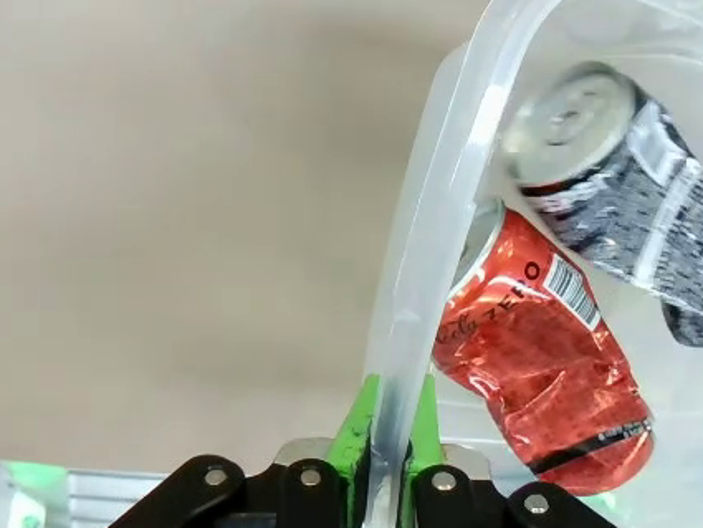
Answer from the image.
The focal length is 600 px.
The scene depth at the point at (136, 421) is thirty-six centimetres.
Of the point at (164, 388) and the point at (81, 55), the one farther from the camera is the point at (164, 388).
Between the point at (28, 110) and the point at (277, 212), the nearer to the camera turns out to be the point at (28, 110).
The camera sees the point at (133, 224) at a depth of thirty-two centimetres.
Along the camera's viewing axis, the point at (151, 163) is thirty-one centimetres out.
